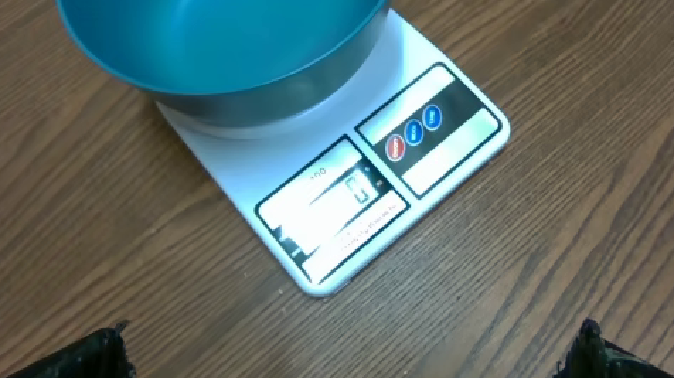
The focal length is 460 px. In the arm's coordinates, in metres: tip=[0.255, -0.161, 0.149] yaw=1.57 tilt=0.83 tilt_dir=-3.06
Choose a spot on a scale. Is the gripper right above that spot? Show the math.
Scale: at (323, 214)
Going straight down, the gripper lands at: (377, 365)
Error right in the image ≈ -0.028 m
Error up in the image ≈ 0.077 m
Image right, in the arm's axes = (cos(yaw), sin(yaw)) = (cos(1.57), sin(1.57)) = (0.001, 1.000)
Image up, in the arm's axes = (-sin(yaw), cos(yaw)) = (-1.000, 0.001)
Move = error right × image right + error up × image up = -0.028 × (0.001, 1.000) + 0.077 × (-1.000, 0.001) = (-0.077, -0.028) m
Target = tip + move = (0.255, -0.161) + (-0.077, -0.028) = (0.178, -0.189) m
Distance to move = √((-0.077)² + (-0.028)²) = 0.082 m
Lined up (within 0.02 m)? 0.082 ≥ 0.02, so no
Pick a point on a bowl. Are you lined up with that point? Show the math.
Bowl: at (232, 23)
Going straight down, the gripper lands at: (377, 365)
Error right in the image ≈ -0.084 m
Error up in the image ≈ 0.191 m
Image right, in the arm's axes = (cos(yaw), sin(yaw)) = (cos(1.57), sin(1.57)) = (0.001, 1.000)
Image up, in the arm's axes = (-sin(yaw), cos(yaw)) = (-1.000, 0.001)
Move = error right × image right + error up × image up = -0.084 × (0.001, 1.000) + 0.191 × (-1.000, 0.001) = (-0.191, -0.084) m
Target = tip + move = (0.255, -0.161) + (-0.191, -0.084) = (0.064, -0.245) m
Distance to move = √((-0.191)² + (-0.084)²) = 0.209 m
Lined up (within 0.02 m)? 0.209 ≥ 0.02, so no
